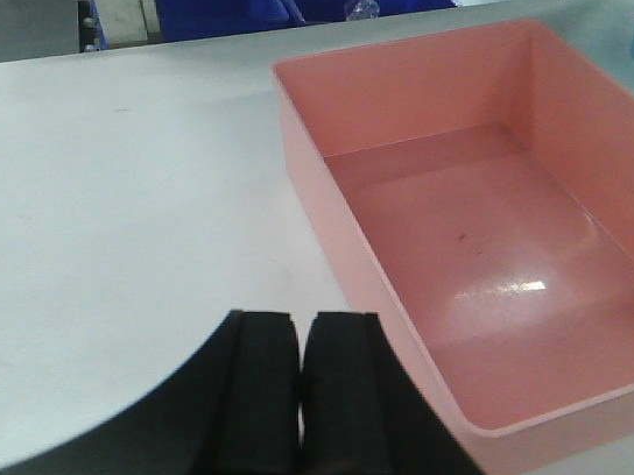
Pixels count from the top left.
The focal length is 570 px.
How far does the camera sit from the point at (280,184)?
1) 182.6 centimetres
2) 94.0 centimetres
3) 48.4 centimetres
3
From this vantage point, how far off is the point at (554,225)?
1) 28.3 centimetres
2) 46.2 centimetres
2
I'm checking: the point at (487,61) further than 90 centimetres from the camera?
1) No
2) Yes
1
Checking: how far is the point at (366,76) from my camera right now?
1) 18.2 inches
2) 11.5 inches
1
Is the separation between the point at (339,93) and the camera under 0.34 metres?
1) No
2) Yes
1
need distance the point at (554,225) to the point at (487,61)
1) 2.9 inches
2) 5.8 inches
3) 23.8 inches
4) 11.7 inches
2
